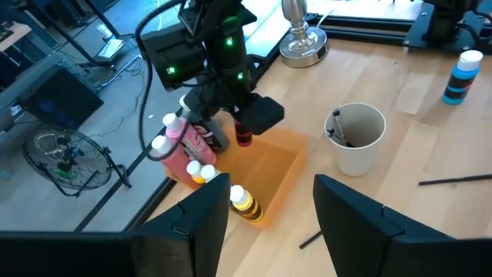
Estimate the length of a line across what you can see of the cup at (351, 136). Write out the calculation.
Actual size ~ 12.0 cm
Edges: (340, 170), (363, 103)
Size in the image = sqrt((363 - 340)**2 + (170 - 103)**2) = 71 px
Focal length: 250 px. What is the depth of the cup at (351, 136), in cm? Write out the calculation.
Depth = focal length * actual size / size in the image = 250 * 12.0 / 71 = 42.3 cm
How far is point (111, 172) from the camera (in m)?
1.831
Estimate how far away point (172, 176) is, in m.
0.503
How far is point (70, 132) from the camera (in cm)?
166.8
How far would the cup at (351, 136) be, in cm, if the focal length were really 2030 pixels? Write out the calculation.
Depth = focal length * actual size / size in the image = 2030 * 12.0 / 71 = 343.1 cm
